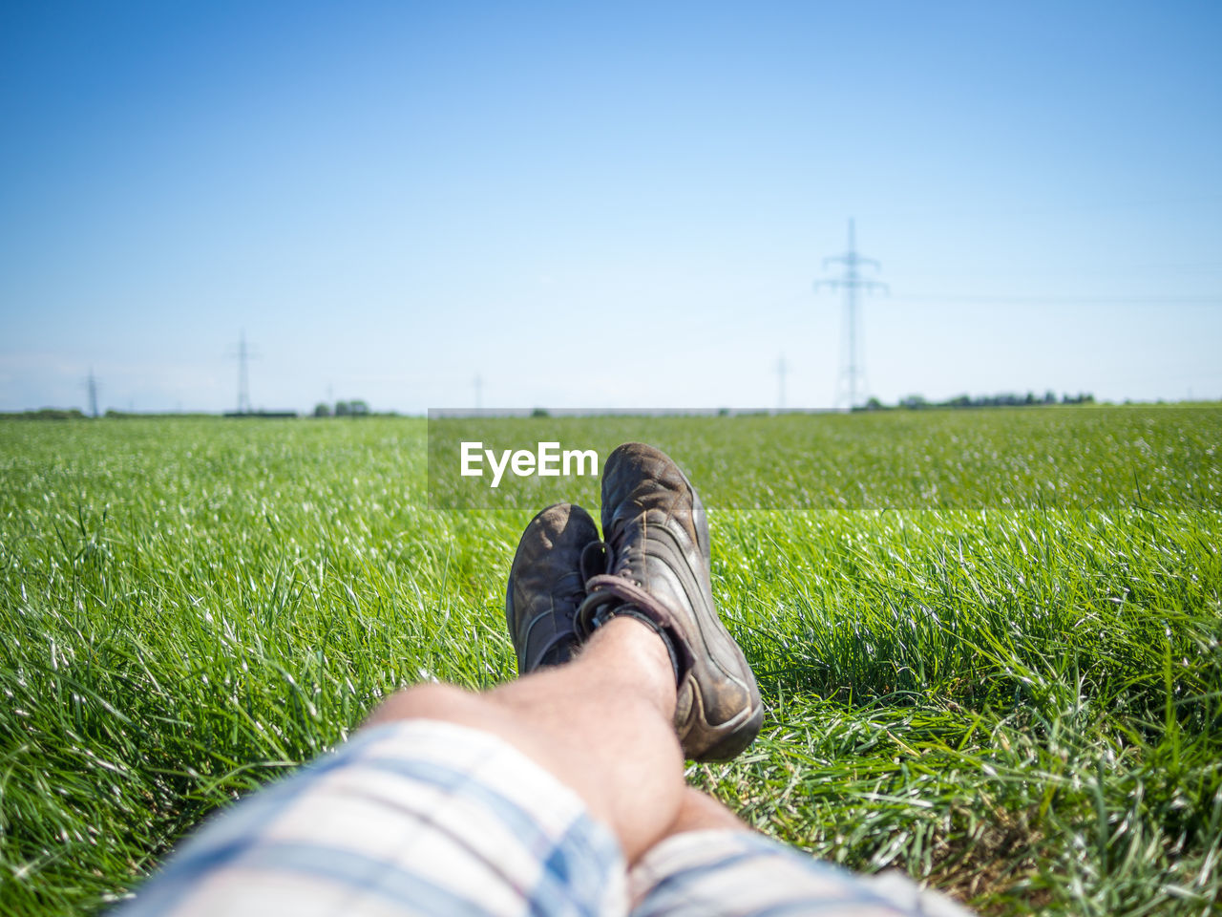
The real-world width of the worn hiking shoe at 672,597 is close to 11.9 cm.
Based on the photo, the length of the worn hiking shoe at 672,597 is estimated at 28.0 cm.
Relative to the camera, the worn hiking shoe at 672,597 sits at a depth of 66.2 cm.
